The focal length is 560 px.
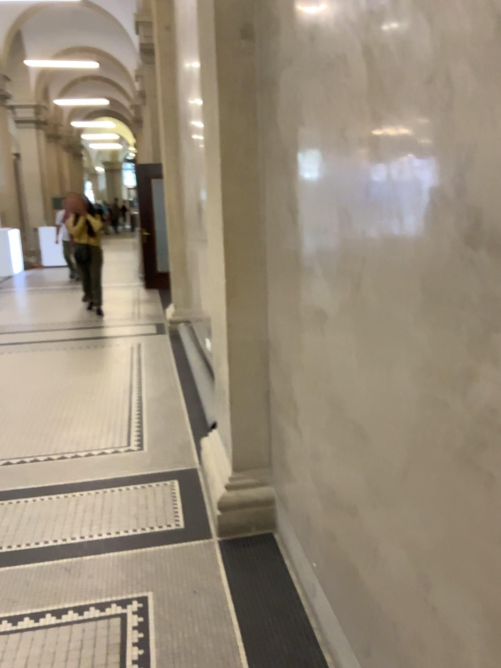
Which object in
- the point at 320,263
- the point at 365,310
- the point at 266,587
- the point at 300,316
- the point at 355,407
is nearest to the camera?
the point at 365,310

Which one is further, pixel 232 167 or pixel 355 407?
pixel 232 167

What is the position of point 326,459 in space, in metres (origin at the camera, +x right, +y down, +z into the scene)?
(0.23, 0.40, 1.75)

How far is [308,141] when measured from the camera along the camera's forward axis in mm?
1710

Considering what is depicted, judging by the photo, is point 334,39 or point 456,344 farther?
point 334,39

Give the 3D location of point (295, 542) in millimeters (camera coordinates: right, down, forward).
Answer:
(172, 835, 2221)

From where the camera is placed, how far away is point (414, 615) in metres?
1.23

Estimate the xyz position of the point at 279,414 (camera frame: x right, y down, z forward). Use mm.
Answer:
(115, 343, 2322)

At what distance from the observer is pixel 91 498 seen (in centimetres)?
295

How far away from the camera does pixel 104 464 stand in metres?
3.34

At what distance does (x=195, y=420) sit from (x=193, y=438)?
33 cm

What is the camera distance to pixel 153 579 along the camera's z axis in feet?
7.56

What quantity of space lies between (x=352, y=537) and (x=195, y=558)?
1.07 m

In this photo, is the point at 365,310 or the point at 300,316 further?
the point at 300,316

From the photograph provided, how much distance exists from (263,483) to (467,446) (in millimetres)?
1818

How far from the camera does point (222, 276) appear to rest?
2414 millimetres

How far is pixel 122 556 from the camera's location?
2469mm

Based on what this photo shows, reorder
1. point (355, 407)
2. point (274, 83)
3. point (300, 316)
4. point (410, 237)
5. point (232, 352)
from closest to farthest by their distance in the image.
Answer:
1. point (410, 237)
2. point (355, 407)
3. point (300, 316)
4. point (274, 83)
5. point (232, 352)

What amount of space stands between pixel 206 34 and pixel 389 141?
1.40 m

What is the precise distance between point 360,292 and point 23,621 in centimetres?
177

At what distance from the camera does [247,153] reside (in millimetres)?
2338

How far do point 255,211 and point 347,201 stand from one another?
102 centimetres

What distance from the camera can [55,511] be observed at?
2842 mm
